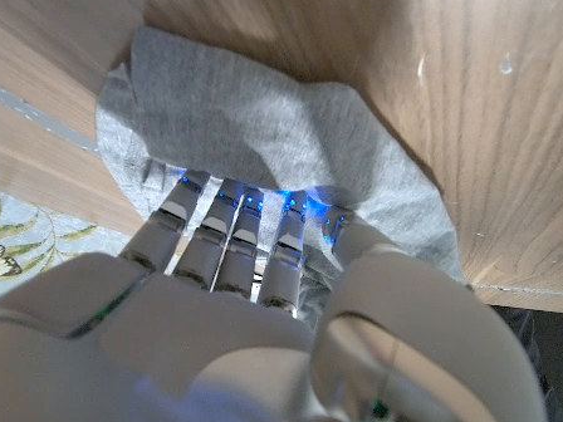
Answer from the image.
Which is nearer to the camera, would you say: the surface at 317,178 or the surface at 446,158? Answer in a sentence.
Depth-wise, of the surface at 317,178 and the surface at 446,158, the nearer is the surface at 317,178.
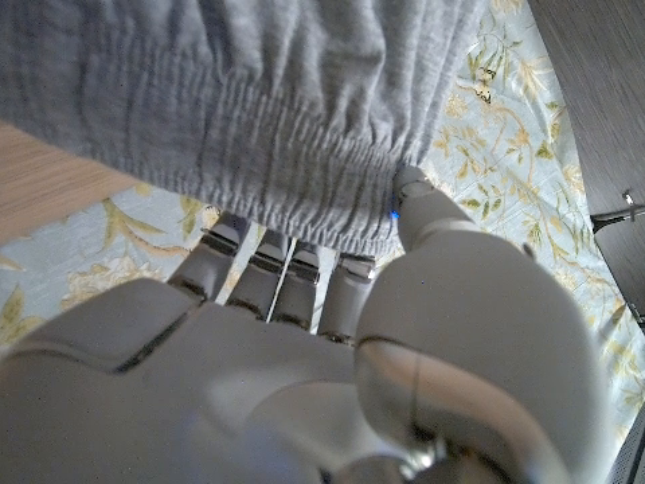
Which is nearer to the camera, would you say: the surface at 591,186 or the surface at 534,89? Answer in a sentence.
Depth-wise, of the surface at 591,186 and the surface at 534,89, the nearer is the surface at 534,89.
